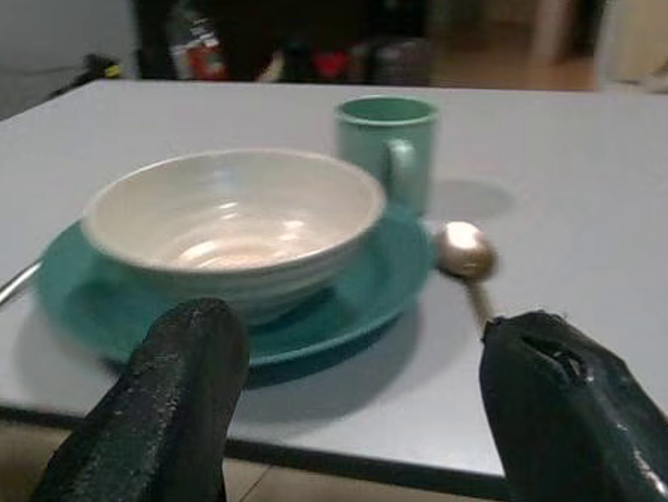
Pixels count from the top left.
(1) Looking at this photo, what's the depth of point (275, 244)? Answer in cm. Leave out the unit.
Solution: 37.8
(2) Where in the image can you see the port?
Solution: Not in view.
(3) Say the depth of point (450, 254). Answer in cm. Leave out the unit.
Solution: 40.7
